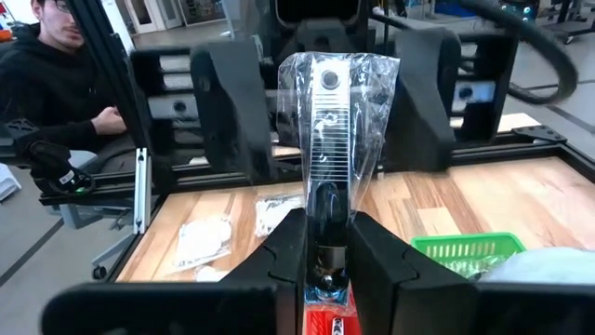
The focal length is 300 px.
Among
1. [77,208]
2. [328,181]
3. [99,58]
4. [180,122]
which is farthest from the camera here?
[77,208]

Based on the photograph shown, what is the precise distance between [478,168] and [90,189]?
0.76m

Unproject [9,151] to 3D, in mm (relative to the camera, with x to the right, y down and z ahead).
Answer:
(-521, -32, 538)

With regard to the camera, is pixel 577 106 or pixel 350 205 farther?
pixel 577 106

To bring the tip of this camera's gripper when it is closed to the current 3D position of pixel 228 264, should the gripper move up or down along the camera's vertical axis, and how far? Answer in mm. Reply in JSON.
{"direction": "down", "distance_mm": 119}

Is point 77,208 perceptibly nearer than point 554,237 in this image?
No

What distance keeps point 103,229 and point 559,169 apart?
2.16 metres

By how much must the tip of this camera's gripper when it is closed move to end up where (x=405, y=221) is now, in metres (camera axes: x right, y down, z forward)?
(0.151, 0.061, 0.342)

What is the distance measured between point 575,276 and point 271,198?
1.439 feet

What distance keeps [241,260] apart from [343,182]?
0.38m

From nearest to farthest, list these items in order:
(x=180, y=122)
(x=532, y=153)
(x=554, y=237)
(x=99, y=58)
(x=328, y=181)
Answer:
(x=328, y=181)
(x=180, y=122)
(x=554, y=237)
(x=99, y=58)
(x=532, y=153)

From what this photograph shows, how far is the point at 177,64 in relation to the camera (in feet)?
0.48

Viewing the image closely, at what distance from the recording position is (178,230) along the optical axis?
510 mm

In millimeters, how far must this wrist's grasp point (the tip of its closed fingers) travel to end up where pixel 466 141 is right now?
93

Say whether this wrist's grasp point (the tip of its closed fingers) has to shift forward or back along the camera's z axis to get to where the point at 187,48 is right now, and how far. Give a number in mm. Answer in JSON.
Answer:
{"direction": "forward", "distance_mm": 29}

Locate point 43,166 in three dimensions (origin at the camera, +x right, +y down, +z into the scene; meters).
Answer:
(-0.504, -0.005, 0.587)

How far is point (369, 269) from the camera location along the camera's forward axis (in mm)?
75

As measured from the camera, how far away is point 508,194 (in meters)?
0.47

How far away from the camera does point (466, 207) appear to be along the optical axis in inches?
18.03

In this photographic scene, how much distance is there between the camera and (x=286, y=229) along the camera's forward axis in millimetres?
86

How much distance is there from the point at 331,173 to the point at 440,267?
3.6 centimetres

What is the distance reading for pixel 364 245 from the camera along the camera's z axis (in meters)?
0.08

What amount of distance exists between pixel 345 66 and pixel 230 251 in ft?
1.34

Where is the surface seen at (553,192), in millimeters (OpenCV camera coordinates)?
(390, 36, 455)

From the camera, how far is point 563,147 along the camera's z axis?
1.696 ft

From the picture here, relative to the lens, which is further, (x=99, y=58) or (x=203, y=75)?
(x=99, y=58)

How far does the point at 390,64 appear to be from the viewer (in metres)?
0.10
